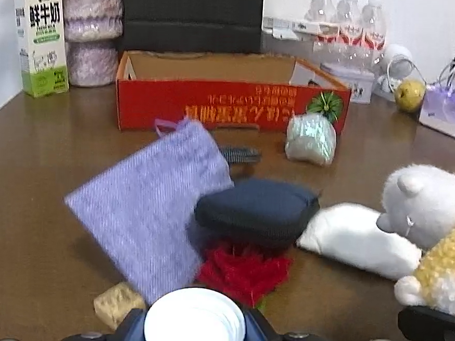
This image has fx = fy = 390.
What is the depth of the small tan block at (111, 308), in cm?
24.6
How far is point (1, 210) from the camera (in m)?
0.338
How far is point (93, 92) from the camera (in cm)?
66.6
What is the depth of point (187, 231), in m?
0.274
